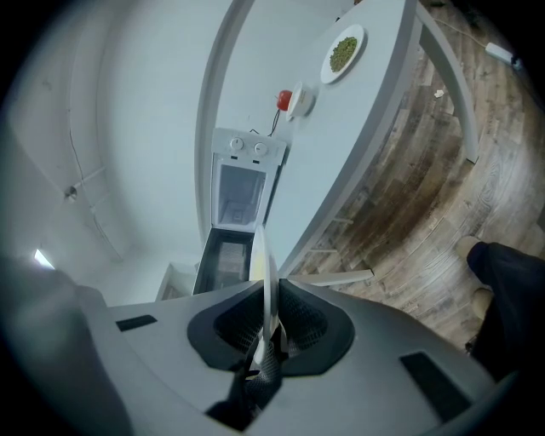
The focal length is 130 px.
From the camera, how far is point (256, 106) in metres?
1.051

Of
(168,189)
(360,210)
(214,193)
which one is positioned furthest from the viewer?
(168,189)

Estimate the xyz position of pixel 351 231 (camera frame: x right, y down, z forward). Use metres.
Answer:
(0.633, 0.108, 0.956)

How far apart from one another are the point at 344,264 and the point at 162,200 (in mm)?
2252

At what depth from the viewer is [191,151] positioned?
1.153 m

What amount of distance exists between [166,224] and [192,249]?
25.83 inches

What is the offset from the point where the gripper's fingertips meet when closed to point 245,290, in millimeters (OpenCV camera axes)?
(-12, -2, -24)

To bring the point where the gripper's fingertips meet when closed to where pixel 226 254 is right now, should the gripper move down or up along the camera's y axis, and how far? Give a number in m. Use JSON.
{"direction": "down", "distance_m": 0.095}

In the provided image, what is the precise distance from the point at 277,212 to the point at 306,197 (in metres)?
0.214

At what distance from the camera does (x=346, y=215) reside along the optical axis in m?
1.032

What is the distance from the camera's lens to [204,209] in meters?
1.769

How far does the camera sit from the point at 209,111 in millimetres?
1022

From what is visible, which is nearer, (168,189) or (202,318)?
(202,318)

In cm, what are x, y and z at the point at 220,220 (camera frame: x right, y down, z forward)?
(-24.9, 1.4, 57.7)

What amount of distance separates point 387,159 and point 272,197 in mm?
852

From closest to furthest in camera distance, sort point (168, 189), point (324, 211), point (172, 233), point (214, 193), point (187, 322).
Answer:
point (187, 322) < point (324, 211) < point (214, 193) < point (168, 189) < point (172, 233)

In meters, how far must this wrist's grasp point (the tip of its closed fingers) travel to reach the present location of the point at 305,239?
0.175

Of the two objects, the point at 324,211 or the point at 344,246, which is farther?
the point at 344,246

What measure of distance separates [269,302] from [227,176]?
46.6cm

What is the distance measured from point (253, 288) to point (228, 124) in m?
1.529

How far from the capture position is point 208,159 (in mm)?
1341

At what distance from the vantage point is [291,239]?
302 millimetres

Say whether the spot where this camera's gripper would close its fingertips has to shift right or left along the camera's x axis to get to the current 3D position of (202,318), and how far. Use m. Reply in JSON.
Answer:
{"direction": "left", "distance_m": 0.027}

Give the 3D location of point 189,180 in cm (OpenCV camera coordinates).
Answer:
(-100.3, -44.2, 135.4)

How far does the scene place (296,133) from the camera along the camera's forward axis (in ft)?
1.188

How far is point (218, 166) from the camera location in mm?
431

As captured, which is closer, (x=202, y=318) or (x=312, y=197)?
(x=202, y=318)
